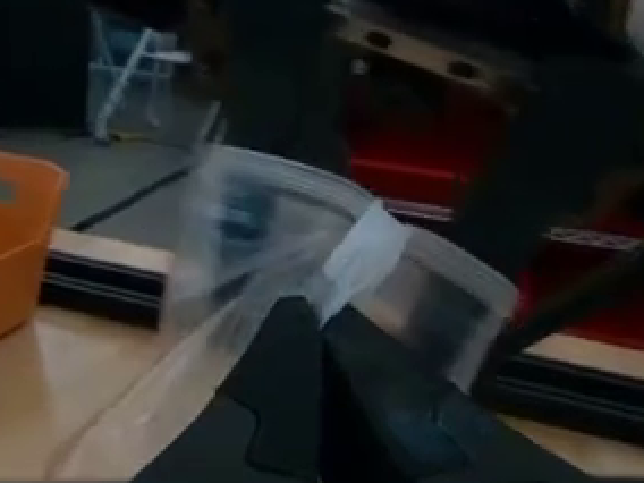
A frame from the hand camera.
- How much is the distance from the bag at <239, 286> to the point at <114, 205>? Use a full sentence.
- The bag at <239, 286> and the point at <114, 205> are 324.1 centimetres apart.
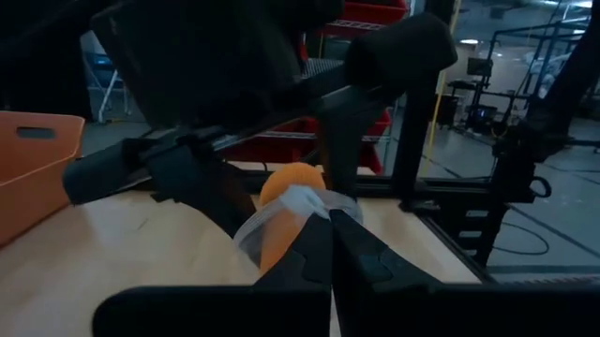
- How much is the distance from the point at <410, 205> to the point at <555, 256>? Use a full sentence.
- The point at <410, 205> and the point at <555, 256> are 207.6 centimetres apart.
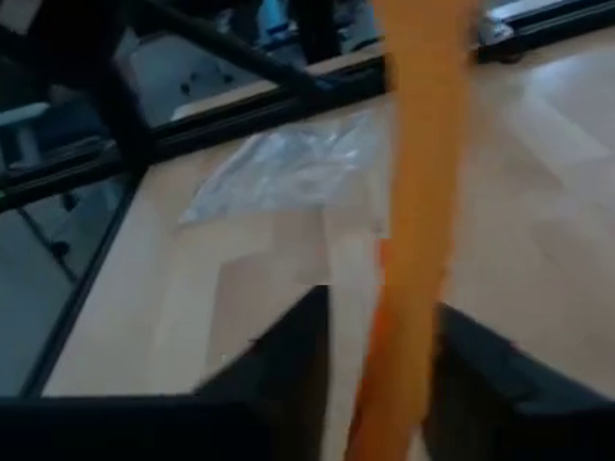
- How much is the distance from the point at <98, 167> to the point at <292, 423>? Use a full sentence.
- The point at <98, 167> and the point at <292, 423> are 58.8 centimetres apart.
